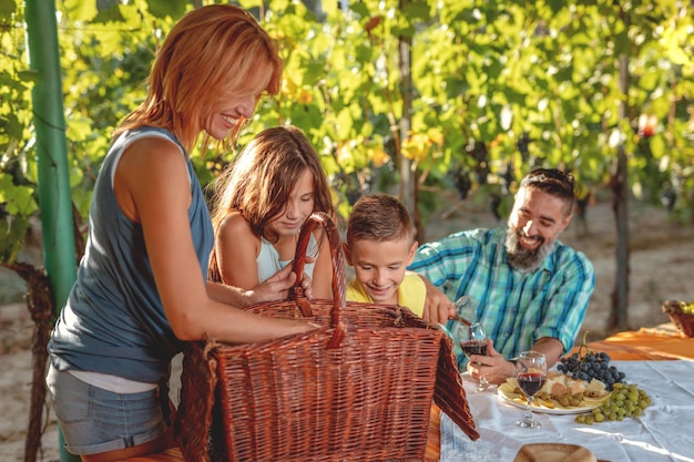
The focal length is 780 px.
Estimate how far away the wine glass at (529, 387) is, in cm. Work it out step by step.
Edges: (531, 351), (531, 429)
True size ≈ 19.1 cm
Size in the image = 429 − 351 = 78 px
Depth = focal length × true size / size in the image = 780 × 19.1 / 78 = 191.0 cm
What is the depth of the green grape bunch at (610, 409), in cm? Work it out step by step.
Edges: (576, 416), (648, 406)
True size ≈ 18.7 cm
Size in the image = √((648 − 576)² + (416 − 406)²) = 73 px
Depth = focal length × true size / size in the image = 780 × 18.7 / 73 = 199.8 cm
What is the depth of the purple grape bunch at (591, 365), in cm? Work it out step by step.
Edges: (583, 337), (624, 381)
True size ≈ 16.8 cm
Size in the image = √((624 − 583)² + (381 − 337)²) = 60 px
Depth = focal length × true size / size in the image = 780 × 16.8 / 60 = 218.4 cm
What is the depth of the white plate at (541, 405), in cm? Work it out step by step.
Edges: (497, 388), (600, 405)
True size ≈ 27.0 cm
Size in the image = √((600 − 497)² + (405 − 388)²) = 104 px
Depth = focal length × true size / size in the image = 780 × 27.0 / 104 = 202.5 cm
